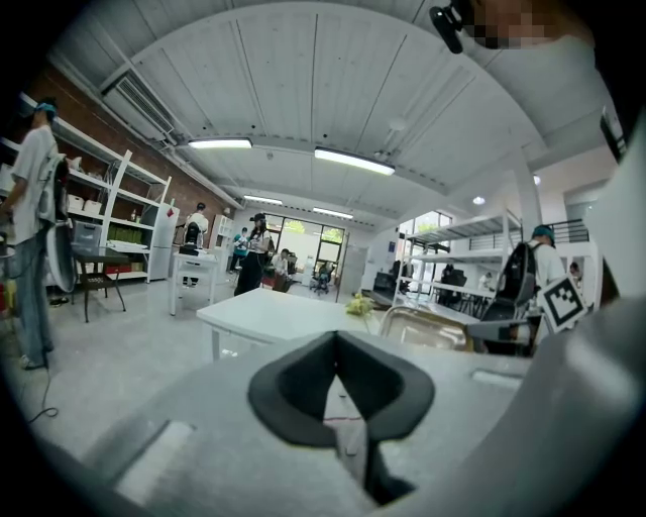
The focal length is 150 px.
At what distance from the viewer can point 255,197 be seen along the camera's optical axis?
4.052 metres

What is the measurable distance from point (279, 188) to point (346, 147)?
2377 millimetres

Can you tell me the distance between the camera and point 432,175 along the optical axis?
7.103 feet

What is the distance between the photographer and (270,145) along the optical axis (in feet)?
6.527

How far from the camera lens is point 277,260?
3447 millimetres

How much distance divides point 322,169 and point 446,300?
13.624 ft

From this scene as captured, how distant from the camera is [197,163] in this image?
2757mm

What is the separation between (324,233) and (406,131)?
3693 mm

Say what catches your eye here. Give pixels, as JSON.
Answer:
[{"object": "container", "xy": [431, 328]}]

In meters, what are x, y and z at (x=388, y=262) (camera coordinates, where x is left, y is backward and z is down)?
(-2.107, -5.127, 0.117)

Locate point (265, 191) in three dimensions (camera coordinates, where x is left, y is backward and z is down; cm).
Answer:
(169.1, -380.0, -184.5)

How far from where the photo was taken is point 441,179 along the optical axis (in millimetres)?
2168

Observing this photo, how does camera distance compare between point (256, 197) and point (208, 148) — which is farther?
point (256, 197)

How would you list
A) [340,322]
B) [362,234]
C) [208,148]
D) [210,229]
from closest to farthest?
1. [340,322]
2. [208,148]
3. [210,229]
4. [362,234]

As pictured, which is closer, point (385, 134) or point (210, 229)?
point (385, 134)

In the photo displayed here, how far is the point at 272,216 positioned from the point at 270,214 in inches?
5.12

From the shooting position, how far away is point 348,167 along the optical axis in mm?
2593

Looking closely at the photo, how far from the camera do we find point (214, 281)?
1.716 meters
